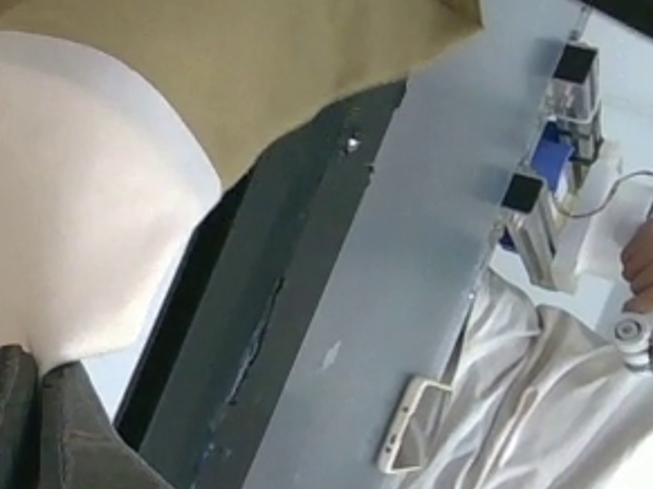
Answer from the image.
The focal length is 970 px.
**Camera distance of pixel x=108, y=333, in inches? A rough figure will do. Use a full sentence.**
From where the picture was taken, pixel x=108, y=333 is about 6 in away.

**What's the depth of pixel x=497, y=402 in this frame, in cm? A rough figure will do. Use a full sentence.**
Pixel x=497, y=402 lies at roughly 118 cm from the camera.

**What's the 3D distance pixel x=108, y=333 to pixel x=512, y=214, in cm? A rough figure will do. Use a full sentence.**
Taking depth into account, pixel x=108, y=333 and pixel x=512, y=214 are 77 cm apart.

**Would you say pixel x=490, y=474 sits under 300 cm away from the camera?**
yes

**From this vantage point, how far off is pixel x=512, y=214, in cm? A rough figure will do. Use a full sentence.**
Pixel x=512, y=214 is at a depth of 89 cm.

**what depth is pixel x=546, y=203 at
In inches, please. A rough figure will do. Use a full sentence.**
The estimated depth of pixel x=546, y=203 from the camera is 37 in.

